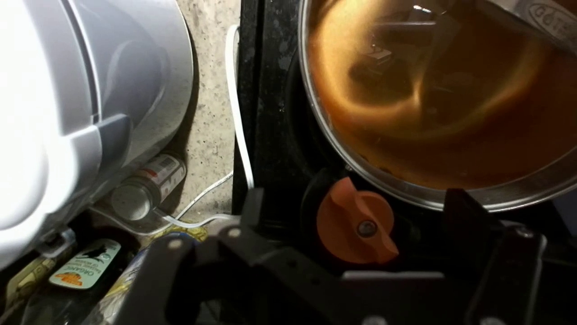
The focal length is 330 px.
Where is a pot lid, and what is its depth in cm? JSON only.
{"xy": [428, 149], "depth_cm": 33.5}
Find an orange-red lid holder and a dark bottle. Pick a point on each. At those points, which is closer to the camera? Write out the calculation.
Orange-red lid holder: at (346, 225), depth ≈ 21.6 cm
Dark bottle: at (50, 302), depth ≈ 36.8 cm
Comparison: 21.6 < 36.8
Closer: orange-red lid holder
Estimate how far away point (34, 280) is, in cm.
36.5
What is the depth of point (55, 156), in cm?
17.8
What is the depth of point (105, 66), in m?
0.203
